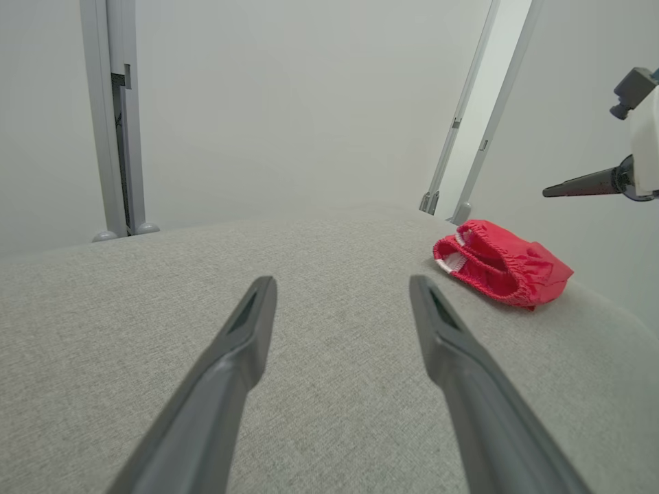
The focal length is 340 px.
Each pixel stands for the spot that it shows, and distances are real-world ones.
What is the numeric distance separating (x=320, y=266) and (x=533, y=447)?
281 millimetres

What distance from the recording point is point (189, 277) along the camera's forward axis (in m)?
0.280

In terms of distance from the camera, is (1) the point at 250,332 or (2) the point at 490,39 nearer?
(1) the point at 250,332

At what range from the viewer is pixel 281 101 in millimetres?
684

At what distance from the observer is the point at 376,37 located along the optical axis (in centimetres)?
76.3

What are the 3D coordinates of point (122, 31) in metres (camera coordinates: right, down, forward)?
(-0.286, -0.299, 0.465)

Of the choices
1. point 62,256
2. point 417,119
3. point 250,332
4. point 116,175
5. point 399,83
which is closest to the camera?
point 250,332

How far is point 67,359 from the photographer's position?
0.623 ft

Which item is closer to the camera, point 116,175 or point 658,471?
point 658,471

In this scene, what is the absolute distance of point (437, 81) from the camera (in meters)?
0.984

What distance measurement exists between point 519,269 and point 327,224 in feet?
0.764

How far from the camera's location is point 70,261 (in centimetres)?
28.2

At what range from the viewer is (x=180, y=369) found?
0.645 ft

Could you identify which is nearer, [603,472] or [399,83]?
[603,472]

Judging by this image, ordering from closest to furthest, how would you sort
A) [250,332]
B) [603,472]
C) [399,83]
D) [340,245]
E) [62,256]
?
[250,332] → [603,472] → [62,256] → [340,245] → [399,83]

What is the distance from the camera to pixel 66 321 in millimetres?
216

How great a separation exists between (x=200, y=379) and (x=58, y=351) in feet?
0.591

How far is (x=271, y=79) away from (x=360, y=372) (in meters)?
0.604

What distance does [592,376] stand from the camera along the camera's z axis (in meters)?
0.269

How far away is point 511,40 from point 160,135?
1038mm

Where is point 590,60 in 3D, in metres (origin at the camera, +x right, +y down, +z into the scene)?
(0.751, -0.540, 0.894)

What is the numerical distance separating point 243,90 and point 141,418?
0.589 metres

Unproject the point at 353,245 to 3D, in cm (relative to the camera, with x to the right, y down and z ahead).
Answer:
(2.8, -0.1, 39.3)
